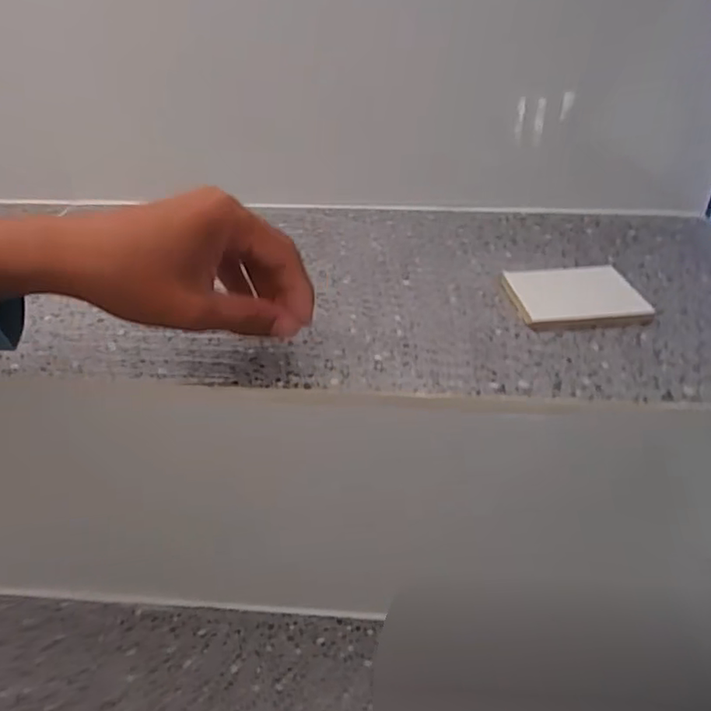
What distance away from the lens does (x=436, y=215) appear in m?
0.54

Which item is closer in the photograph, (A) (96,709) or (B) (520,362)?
(B) (520,362)

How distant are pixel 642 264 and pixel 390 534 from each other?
293 millimetres

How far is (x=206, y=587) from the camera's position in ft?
1.57

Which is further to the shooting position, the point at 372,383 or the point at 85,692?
the point at 85,692

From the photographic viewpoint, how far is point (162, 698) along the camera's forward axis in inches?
16.20

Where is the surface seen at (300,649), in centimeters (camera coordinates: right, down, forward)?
(-4.1, 21.9, 43.7)

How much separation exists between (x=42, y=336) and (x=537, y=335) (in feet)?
1.06

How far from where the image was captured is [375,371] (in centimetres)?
35.2

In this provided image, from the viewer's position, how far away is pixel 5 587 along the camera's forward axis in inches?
19.07

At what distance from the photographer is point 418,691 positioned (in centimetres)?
41.4

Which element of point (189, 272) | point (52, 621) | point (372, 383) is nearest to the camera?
point (189, 272)

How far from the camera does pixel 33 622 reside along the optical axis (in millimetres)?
459

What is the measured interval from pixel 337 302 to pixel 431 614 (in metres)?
0.25

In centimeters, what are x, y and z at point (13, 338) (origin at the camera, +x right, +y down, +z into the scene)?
(-19.1, -0.9, 32.9)

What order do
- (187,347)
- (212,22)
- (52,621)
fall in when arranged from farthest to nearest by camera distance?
(212,22)
(52,621)
(187,347)

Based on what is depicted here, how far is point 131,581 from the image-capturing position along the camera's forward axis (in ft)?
1.60

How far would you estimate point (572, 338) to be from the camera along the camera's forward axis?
372 mm

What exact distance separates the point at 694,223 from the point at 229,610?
50.7 centimetres

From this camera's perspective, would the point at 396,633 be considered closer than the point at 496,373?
No

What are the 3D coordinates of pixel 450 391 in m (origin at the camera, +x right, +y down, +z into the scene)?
(0.054, 0.021, 0.334)

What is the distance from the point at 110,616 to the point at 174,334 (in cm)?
24.3

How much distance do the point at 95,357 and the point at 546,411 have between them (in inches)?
10.80
